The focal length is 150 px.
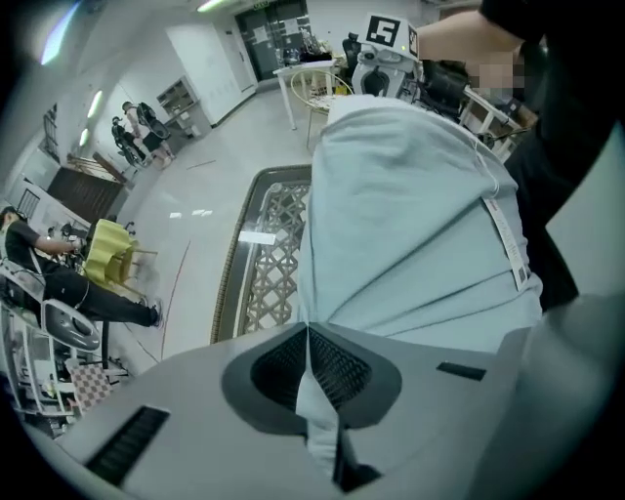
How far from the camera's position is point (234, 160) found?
1562 mm

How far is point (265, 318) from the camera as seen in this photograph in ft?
0.80

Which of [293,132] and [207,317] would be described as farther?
[293,132]

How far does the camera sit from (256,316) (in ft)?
0.81

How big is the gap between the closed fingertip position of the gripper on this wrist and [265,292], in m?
0.18

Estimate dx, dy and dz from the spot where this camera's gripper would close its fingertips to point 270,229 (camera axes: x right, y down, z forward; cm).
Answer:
(-9.2, -9.7, 19.6)

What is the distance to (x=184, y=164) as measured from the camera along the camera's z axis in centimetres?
185.3

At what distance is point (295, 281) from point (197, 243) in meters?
1.36

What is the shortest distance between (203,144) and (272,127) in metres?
1.45

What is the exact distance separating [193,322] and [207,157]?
2.25m

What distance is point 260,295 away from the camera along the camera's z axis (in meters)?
0.26

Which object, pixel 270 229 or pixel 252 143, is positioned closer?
pixel 270 229

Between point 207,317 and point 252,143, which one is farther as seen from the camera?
point 252,143

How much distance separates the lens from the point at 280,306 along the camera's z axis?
0.25 metres

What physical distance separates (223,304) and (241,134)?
2665 millimetres

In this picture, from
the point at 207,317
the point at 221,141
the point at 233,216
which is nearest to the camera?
the point at 207,317

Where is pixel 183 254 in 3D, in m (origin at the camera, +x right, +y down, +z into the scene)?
(-1.206, 0.040, 1.154)

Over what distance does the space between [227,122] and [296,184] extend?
3558 mm

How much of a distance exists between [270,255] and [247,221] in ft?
0.35

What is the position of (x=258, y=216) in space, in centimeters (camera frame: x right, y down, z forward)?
(-11.6, -7.8, 32.2)

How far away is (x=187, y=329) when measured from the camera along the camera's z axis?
89.5 centimetres

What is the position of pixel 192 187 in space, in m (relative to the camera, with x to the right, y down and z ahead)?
(-1.502, -0.819, 1.522)

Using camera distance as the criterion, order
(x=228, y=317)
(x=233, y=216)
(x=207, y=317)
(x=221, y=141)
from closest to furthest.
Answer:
(x=228, y=317)
(x=207, y=317)
(x=233, y=216)
(x=221, y=141)

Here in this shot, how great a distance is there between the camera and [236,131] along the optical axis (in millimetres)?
1933

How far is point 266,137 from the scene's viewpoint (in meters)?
1.66

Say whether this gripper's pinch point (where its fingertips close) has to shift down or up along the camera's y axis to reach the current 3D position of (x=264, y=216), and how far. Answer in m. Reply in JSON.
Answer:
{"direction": "up", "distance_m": 0.130}
